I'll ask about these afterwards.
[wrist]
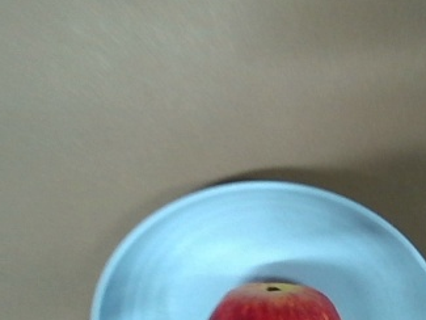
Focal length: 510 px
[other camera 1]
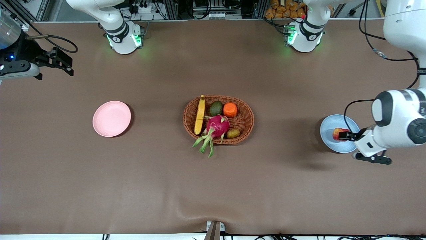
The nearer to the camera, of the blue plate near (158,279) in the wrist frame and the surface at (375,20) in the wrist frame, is the surface at (375,20) in the wrist frame.
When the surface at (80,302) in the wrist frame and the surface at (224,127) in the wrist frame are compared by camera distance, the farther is the surface at (80,302) in the wrist frame.
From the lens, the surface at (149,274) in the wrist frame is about 28.8 centimetres away.
